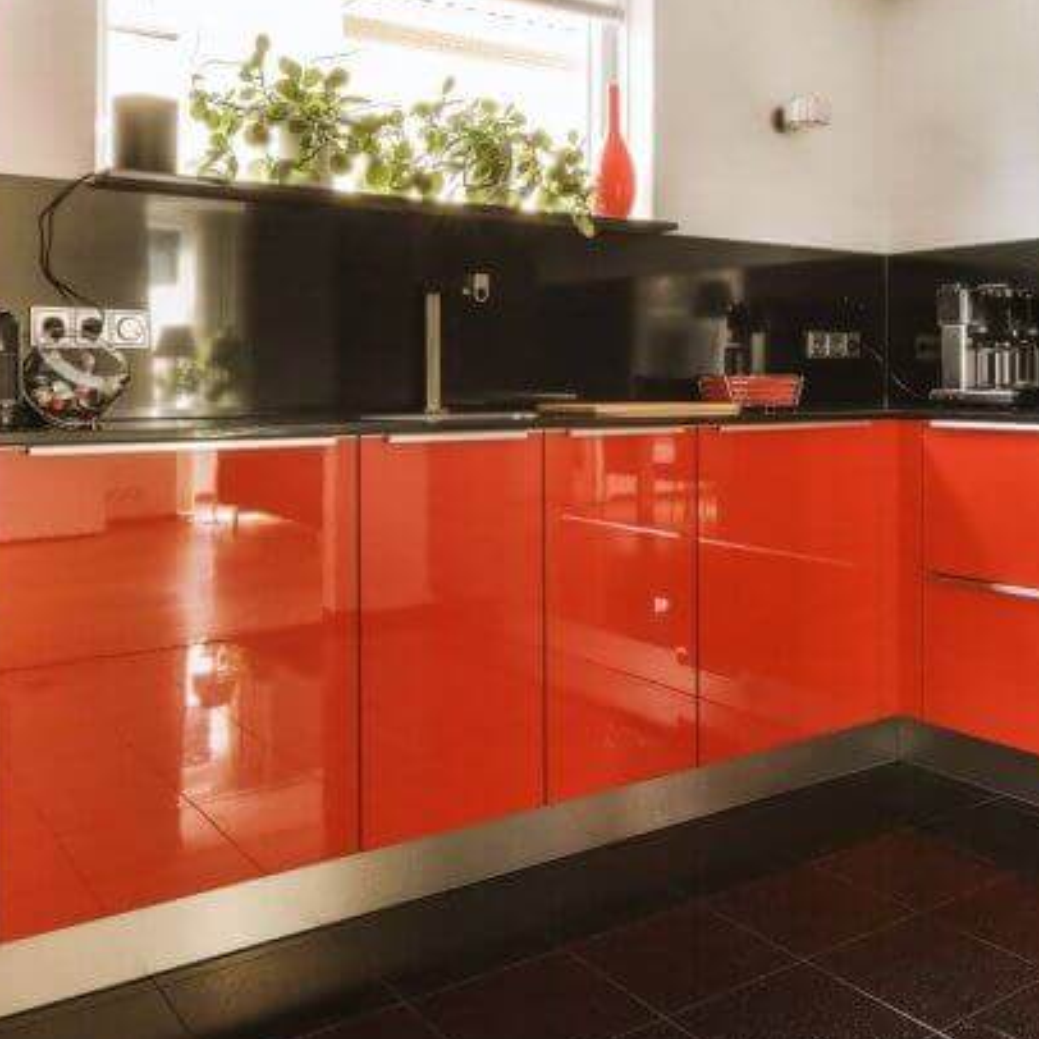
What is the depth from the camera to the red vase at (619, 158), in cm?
336.5
